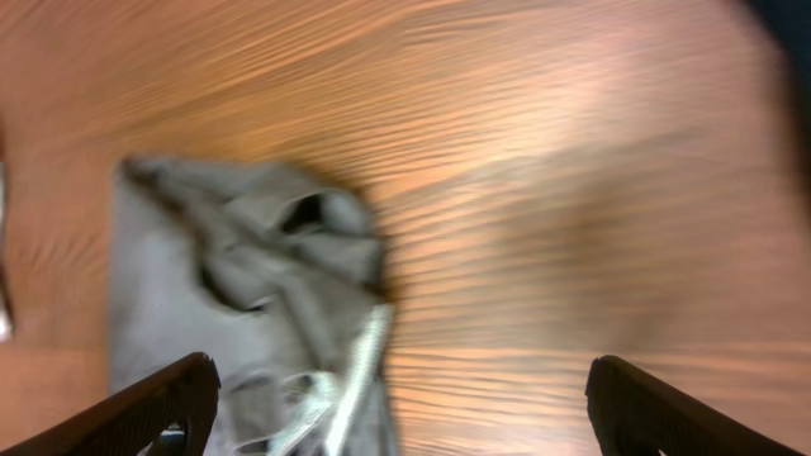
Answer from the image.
[INFO] tool tip to the grey fabric at (249, 251) along axis: 18 cm
[INFO] side shift to align with the grey fabric at (249, 251): 11 cm to the left
